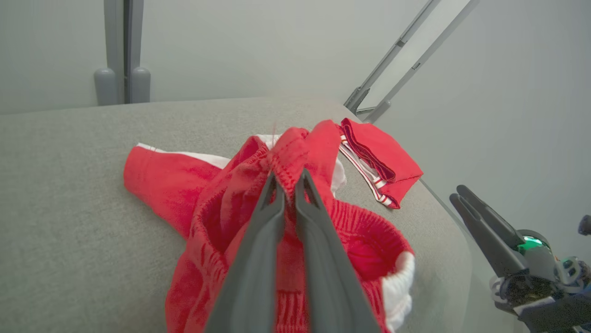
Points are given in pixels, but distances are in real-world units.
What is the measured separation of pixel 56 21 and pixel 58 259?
0.438 metres

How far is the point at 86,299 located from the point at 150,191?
86mm

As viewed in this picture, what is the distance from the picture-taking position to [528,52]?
29.34 inches

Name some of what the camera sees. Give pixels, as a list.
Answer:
- garment [369,236]

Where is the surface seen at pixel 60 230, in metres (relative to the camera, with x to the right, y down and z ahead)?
(-0.184, 0.057, 0.169)

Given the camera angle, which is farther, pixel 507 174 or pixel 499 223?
pixel 507 174

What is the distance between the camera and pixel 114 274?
0.543 ft

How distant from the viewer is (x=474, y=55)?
2.856 ft

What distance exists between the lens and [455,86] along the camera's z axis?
93.1cm

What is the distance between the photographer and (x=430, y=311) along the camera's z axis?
28.6cm

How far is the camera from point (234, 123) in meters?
0.348

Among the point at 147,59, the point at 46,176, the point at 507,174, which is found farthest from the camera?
the point at 507,174

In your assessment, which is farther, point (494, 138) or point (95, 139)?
point (494, 138)

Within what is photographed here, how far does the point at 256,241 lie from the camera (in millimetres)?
67

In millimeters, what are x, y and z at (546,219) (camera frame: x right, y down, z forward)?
(878, 214, 742)

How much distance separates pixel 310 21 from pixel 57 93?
656mm

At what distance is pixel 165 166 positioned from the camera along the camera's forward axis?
0.694ft

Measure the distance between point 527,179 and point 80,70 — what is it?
1334mm
